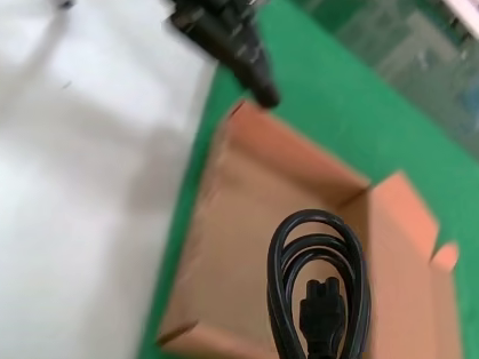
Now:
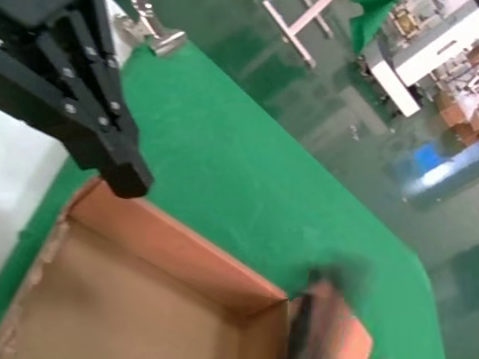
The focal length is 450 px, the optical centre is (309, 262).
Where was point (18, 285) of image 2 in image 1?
[197, 176]
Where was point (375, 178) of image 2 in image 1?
[447, 109]
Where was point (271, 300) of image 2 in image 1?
[357, 188]
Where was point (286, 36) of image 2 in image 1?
out of view
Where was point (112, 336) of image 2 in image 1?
[255, 210]
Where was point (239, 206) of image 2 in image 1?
[327, 125]
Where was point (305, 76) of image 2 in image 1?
[368, 6]
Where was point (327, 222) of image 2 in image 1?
[398, 137]
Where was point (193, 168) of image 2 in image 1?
[291, 96]
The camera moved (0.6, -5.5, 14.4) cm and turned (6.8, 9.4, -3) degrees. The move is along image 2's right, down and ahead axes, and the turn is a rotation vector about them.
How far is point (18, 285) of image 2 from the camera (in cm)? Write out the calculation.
In image 1: (197, 176)
Lens distortion: small
With the camera's turn undone = (197, 176) rotated by (-6.8, -9.4, 3) degrees = (121, 219)
Disparity in x = 121 - 18 = 103 px
Pixels from centre = 121 - 309 = -188 px
Depth = (focal length * move right - pixels from centre * move ahead) / disparity = (450 * 0.6 - (-188) * 14.4) / 103 = (270 - (-2707.2)) / 103 = 2977.2 / 103 = 28.9 cm
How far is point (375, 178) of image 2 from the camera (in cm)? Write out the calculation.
In image 1: (447, 109)
Lens distortion: small
With the camera's turn undone = (447, 109) rotated by (-6.8, -9.4, 3) degrees = (372, 176)
Disparity in x = 372 - 375 = -3 px, too small to triangulate
Depth: about 381.9 cm
